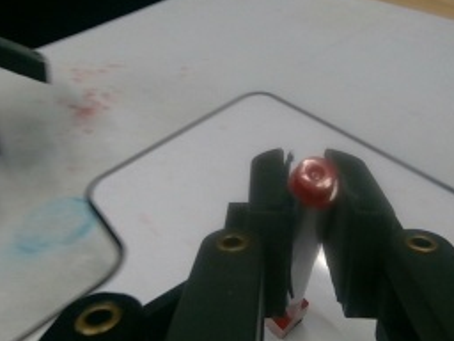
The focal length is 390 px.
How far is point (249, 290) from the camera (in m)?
0.060
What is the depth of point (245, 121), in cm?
29.4
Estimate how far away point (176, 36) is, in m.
0.430
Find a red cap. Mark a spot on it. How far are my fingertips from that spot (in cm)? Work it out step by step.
Where the fingertips would meet: pixel (302, 194), depth ~ 11.2 cm
Red cap: pixel (313, 182), depth ~ 8.8 cm
Forward = object depth - fingertip depth = 8.8 - 11.2 = -2.4 cm
Right of the fingertips ~ 0.0 cm
Down from the fingertips ~ -0.4 cm
Straight-line distance = sqrt(forward**2 + right**2 + down**2) = sqrt((-2.4)**2 + 0.0**2 + (-0.4)**2) = 2.4 cm
